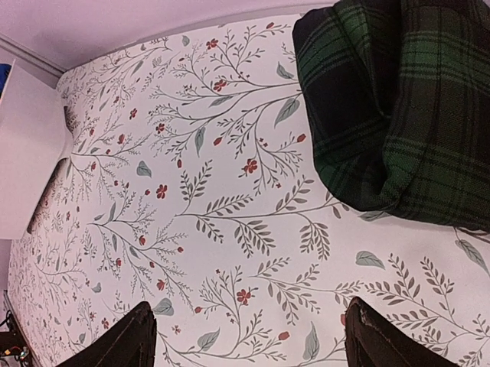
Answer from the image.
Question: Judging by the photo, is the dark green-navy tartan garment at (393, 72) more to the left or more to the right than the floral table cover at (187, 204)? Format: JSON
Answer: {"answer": "right"}

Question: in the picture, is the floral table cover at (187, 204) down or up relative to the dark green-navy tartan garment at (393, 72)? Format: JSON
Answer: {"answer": "down"}

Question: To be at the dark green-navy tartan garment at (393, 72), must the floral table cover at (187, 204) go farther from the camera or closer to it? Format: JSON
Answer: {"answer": "closer"}

